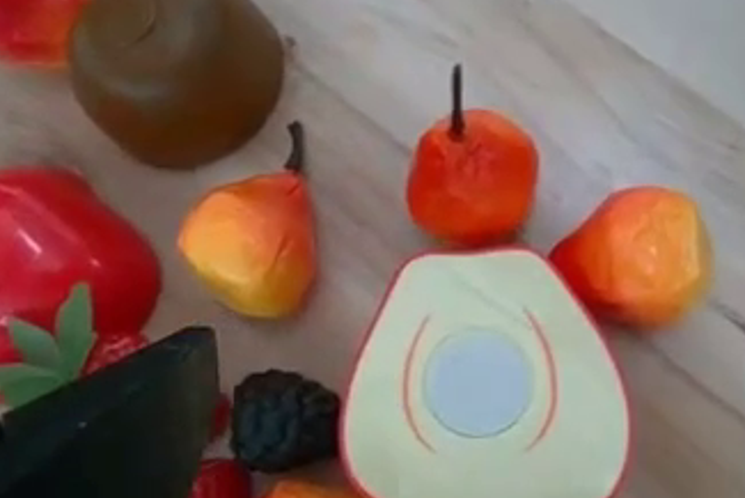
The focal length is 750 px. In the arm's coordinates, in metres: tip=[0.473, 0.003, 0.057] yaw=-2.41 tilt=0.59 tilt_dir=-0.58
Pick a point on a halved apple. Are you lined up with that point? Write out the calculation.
Halved apple: pixel (482, 388)
Going straight down, the gripper lands at: (507, 368)
Offset right in the image ~ -0.005 m
Offset up in the image ~ -0.003 m
Image right, in the arm's axes = (cos(yaw), sin(yaw)) = (cos(-2.41), sin(-2.41)) = (-0.744, -0.668)
Image up, in the arm's axes = (-sin(yaw), cos(yaw)) = (0.668, -0.744)
Move = offset right * image right + offset up * image up = -0.005 * (-0.744, -0.668) + (-0.003) * (0.668, -0.744) = (0.002, 0.006) m
Target = tip + move = (0.473, 0.003) + (0.002, 0.006) = (0.475, 0.009) m
Length of the move = sqrt(0.002**2 + 0.006**2) = 0.006 m
Lined up (within 0.02 m)? 0.006 < 0.02, so yes
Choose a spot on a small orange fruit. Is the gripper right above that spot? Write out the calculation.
Small orange fruit: pixel (636, 253)
Going straight down, the gripper lands at: (507, 368)
Offset right in the image ~ 0.026 m
Offset up in the image ~ 0.023 m
Image right, in the arm's axes = (cos(yaw), sin(yaw)) = (cos(-2.41), sin(-2.41)) = (-0.744, -0.668)
Image up, in the arm's axes = (-sin(yaw), cos(yaw)) = (0.668, -0.744)
Move = offset right * image right + offset up * image up = 0.026 * (-0.744, -0.668) + 0.023 * (0.668, -0.744) = (-0.004, -0.034) m
Target = tip + move = (0.473, 0.003) + (-0.004, -0.034) = (0.469, -0.031) m
Length of the move = sqrt((-0.004)**2 + (-0.034)**2) = 0.034 m
Lined up (within 0.02 m)? 0.034 >= 0.02, so no
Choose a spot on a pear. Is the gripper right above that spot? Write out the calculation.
Pear: pixel (248, 246)
Going straight down, the gripper lands at: (507, 368)
Offset right in the image ~ -0.055 m
Offset up in the image ~ 0.026 m
Image right, in the arm's axes = (cos(yaw), sin(yaw)) = (cos(-2.41), sin(-2.41)) = (-0.744, -0.668)
Image up, in the arm's axes = (-sin(yaw), cos(yaw)) = (0.668, -0.744)
Move = offset right * image right + offset up * image up = -0.055 * (-0.744, -0.668) + 0.026 * (0.668, -0.744) = (0.058, 0.017) m
Target = tip + move = (0.473, 0.003) + (0.058, 0.017) = (0.531, 0.020) m
Length of the move = sqrt(0.058**2 + 0.017**2) = 0.060 m
Lined up (within 0.02 m)? 0.060 >= 0.02, so no
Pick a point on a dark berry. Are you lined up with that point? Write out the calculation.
Dark berry: pixel (285, 418)
Going straight down, the gripper lands at: (507, 368)
Offset right in the image ~ -0.048 m
Offset up in the image ~ -0.010 m
Image right, in the arm's axes = (cos(yaw), sin(yaw)) = (cos(-2.41), sin(-2.41)) = (-0.744, -0.668)
Image up, in the arm's axes = (-sin(yaw), cos(yaw)) = (0.668, -0.744)
Move = offset right * image right + offset up * image up = -0.048 * (-0.744, -0.668) + (-0.010) * (0.668, -0.744) = (0.029, 0.040) m
Target = tip + move = (0.473, 0.003) + (0.029, 0.040) = (0.502, 0.043) m
Length of the move = sqrt(0.029**2 + 0.040**2) = 0.049 m
Lined up (within 0.02 m)? 0.049 >= 0.02, so no
